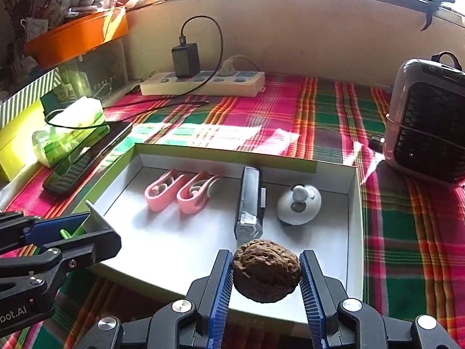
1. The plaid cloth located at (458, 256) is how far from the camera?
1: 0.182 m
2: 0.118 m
1
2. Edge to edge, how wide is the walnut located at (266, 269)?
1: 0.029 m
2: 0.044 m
1
